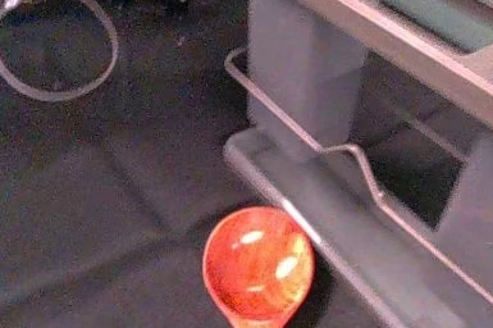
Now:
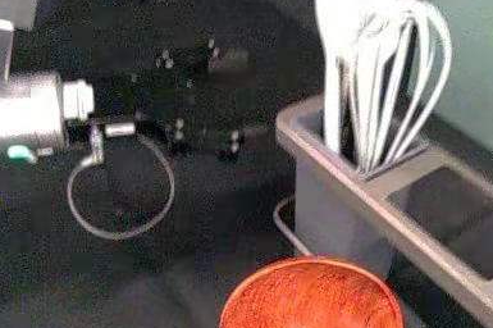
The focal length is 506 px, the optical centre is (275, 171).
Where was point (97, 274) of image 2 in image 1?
[30, 143]
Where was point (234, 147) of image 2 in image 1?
out of view
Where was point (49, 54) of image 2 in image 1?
out of view
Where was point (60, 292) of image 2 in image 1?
out of view
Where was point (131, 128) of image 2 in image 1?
out of view
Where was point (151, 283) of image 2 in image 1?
[91, 151]
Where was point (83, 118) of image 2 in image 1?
out of view
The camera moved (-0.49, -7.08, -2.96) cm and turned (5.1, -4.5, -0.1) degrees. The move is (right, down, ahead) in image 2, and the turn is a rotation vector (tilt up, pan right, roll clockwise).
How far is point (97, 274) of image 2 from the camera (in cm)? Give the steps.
Match in image 1: (30, 143)
Lens distortion: small
With the camera's turn undone = (30, 143) rotated by (-5.1, 4.5, 0.1) degrees = (78, 188)
Disparity in y = 188 - 274 = -86 px
Pixels from centre = 188 - 171 = 17 px
Depth = (focal length * move down - pixels from centre * move ahead) / disparity = (506 * (-7.08) - 17 * (-2.96)) / (-86) = (-3582.48 - (-50.32)) / (-86) = -3532.16 / (-86) = 41.1 cm
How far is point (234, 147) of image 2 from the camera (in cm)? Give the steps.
Match in image 1: out of view, so can't triangulate
Depth by eye ≈ 37.7 cm
